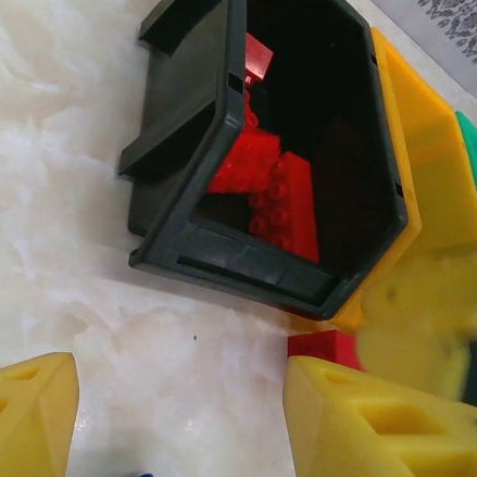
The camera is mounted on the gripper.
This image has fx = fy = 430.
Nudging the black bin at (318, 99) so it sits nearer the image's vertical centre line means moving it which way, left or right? left
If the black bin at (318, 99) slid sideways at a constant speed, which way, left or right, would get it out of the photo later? left
